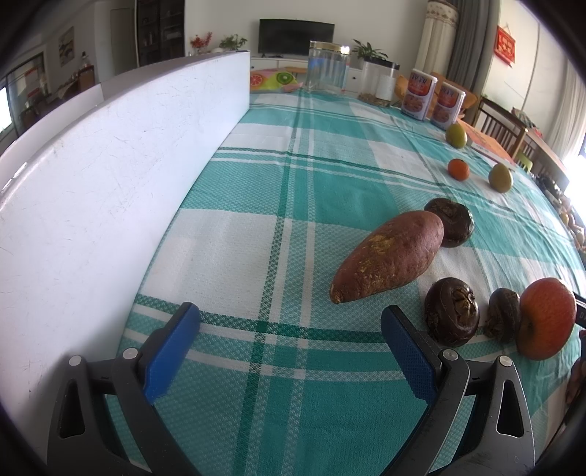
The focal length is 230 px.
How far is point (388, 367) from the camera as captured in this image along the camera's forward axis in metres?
0.101

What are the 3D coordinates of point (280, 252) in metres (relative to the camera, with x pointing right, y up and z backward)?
(-0.006, -0.006, -0.145)

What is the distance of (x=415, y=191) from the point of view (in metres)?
0.206

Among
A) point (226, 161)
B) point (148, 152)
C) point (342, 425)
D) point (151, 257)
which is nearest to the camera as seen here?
point (342, 425)

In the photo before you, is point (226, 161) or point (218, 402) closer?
point (218, 402)

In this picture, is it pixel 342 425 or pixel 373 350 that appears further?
pixel 373 350

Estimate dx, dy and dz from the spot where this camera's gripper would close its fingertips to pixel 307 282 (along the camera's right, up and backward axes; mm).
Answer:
(10, 11, -2)

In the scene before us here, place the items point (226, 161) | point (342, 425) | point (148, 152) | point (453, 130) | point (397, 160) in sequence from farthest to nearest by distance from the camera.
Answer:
1. point (453, 130)
2. point (397, 160)
3. point (226, 161)
4. point (148, 152)
5. point (342, 425)

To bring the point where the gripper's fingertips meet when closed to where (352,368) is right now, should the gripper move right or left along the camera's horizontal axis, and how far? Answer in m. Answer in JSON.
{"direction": "right", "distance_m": 0.033}

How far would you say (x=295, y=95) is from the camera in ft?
1.279

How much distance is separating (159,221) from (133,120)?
7.3cm

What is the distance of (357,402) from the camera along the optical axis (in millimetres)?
89

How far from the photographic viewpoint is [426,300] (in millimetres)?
120

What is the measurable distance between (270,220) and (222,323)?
0.080 meters

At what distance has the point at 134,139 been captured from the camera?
90mm

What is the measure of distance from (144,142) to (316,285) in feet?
0.434

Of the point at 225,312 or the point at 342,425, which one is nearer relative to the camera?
the point at 342,425

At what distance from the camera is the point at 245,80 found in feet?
0.839

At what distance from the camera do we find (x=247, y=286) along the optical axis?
0.128m

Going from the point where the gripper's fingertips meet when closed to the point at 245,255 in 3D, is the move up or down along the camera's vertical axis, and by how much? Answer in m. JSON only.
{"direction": "up", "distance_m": 0.027}

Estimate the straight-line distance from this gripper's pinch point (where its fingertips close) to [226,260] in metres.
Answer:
0.047

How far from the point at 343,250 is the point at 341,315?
4.7 centimetres

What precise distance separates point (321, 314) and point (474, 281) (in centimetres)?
13.7

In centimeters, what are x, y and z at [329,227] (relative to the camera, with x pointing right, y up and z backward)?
(2.8, 1.0, -16.2)

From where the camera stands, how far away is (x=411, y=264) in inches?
4.40

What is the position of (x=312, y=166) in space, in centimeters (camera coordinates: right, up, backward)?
(2.2, 7.4, -21.3)

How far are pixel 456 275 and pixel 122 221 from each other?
22.8 cm
